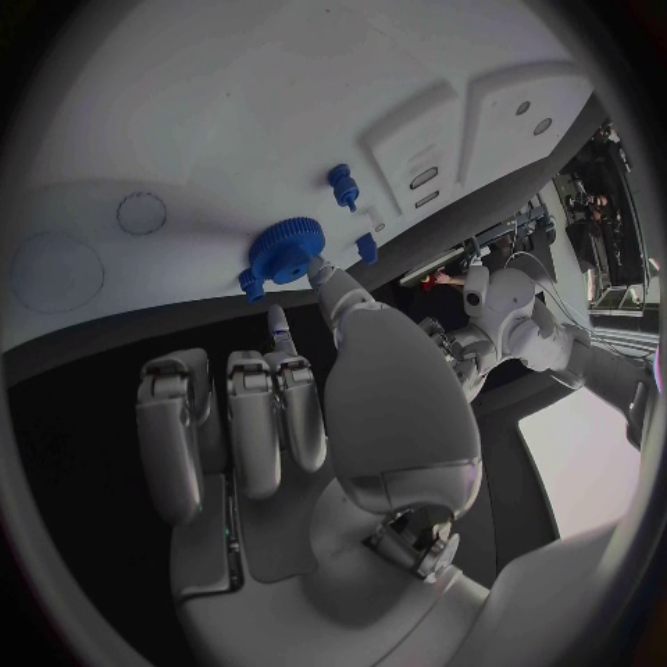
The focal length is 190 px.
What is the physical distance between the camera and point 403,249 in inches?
12.60

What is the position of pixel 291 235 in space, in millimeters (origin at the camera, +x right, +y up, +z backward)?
(-24, 51, -113)

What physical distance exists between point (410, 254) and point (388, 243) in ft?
0.522

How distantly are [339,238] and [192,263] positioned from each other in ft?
0.423

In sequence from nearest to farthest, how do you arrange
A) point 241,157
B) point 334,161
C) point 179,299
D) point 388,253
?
1. point 241,157
2. point 334,161
3. point 179,299
4. point 388,253

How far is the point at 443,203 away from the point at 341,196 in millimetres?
152

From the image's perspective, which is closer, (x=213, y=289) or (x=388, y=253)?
(x=213, y=289)

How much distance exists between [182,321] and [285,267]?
5.62 inches

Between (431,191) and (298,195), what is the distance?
0.372ft

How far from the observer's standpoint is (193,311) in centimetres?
17.0

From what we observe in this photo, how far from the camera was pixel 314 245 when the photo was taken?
13.7 centimetres

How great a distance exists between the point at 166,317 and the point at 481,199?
43.1 centimetres

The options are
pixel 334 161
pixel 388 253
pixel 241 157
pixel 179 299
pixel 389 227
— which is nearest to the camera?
pixel 241 157

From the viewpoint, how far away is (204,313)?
189 mm

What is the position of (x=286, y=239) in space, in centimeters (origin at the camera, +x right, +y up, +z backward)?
(-2.7, 4.9, -11.5)

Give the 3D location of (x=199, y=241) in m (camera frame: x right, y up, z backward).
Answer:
(-0.073, 0.042, -0.086)

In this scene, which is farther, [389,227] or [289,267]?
[389,227]

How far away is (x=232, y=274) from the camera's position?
140mm

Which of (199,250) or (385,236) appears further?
(385,236)

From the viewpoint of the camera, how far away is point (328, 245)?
17.6 cm

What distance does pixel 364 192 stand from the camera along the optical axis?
0.117 meters

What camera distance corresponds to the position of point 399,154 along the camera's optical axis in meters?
0.081

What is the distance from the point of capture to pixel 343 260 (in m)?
0.236
